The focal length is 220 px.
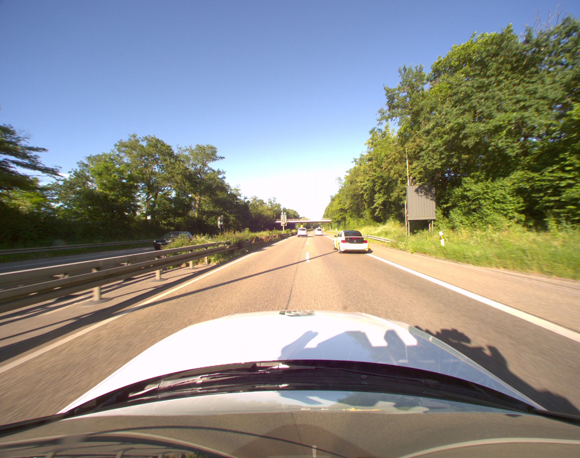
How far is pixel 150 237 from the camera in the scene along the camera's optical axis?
3032 cm

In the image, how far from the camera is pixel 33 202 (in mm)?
24172

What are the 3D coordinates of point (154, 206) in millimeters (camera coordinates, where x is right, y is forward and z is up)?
(-21605, 33499, 3224)

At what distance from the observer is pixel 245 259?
1081 cm

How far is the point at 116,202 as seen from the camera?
2470cm

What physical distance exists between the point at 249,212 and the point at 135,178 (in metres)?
37.2

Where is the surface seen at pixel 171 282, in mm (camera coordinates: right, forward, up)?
(-3578, 6319, -1578)

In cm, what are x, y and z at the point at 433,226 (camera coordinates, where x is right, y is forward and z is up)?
(1041, 1617, 10)

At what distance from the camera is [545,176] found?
9.50m

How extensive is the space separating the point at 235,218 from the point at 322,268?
193 feet

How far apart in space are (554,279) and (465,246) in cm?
361

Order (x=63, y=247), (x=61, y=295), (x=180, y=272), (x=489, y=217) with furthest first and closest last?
(x=63, y=247) → (x=489, y=217) → (x=180, y=272) → (x=61, y=295)

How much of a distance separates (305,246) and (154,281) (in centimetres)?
1326

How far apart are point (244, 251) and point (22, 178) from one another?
15.5 m

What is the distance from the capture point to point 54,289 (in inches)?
149

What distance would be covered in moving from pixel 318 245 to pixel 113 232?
2293cm

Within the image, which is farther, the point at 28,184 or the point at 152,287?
the point at 28,184

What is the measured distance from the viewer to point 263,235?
2267 centimetres

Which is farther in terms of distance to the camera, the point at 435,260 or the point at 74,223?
the point at 74,223

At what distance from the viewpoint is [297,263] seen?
956 cm

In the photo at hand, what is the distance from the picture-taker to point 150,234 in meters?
30.4

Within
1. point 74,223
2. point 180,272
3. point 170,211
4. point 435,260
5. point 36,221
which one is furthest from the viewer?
point 170,211

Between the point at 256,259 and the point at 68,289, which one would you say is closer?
the point at 68,289
